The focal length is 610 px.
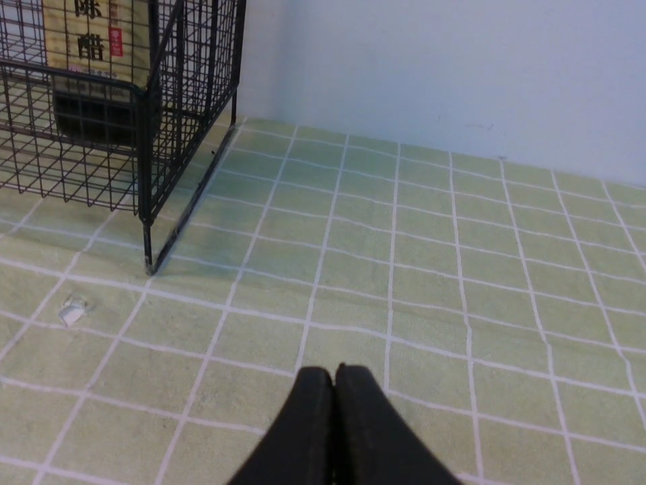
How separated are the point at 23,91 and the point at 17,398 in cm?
33.6

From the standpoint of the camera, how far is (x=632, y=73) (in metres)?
0.559

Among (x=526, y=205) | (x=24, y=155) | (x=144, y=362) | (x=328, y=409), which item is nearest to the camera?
(x=328, y=409)

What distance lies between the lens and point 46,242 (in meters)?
0.387

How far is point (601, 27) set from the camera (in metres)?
0.537

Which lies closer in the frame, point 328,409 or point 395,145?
point 328,409

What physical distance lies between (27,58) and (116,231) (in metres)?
0.267

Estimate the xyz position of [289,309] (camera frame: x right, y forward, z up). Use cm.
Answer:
(-2.1, 37.7, -4.2)

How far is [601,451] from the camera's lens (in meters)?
0.329

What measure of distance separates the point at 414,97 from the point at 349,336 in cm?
29.8

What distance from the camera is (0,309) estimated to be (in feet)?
1.096

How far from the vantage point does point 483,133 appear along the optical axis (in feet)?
1.967

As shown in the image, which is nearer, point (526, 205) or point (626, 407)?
point (626, 407)

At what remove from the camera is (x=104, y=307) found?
0.351 metres

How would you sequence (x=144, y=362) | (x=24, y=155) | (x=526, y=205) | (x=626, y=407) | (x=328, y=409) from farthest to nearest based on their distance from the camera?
(x=526, y=205) > (x=24, y=155) > (x=626, y=407) > (x=144, y=362) > (x=328, y=409)

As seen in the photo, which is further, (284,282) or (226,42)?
(226,42)

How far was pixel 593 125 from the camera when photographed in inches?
23.25

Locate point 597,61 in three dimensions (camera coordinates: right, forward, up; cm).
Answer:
(24.5, 55.5, 16.1)

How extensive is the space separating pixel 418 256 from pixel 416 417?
152mm

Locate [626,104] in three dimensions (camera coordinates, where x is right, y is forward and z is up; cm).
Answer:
(28.2, 57.7, 12.8)

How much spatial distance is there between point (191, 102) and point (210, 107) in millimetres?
33

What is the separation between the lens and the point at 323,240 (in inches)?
17.54

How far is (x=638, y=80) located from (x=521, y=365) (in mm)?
336
